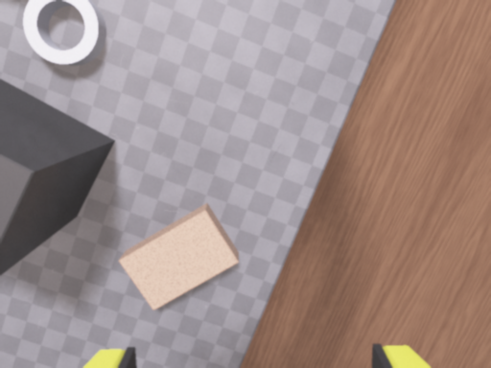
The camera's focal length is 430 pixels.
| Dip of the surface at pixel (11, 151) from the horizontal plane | 90° |
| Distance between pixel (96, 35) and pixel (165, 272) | 0.173m |
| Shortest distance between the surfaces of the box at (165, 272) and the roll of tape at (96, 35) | 0.132m |
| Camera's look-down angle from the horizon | 78° |
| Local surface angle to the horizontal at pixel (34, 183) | 89° |
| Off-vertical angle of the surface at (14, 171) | 89° |
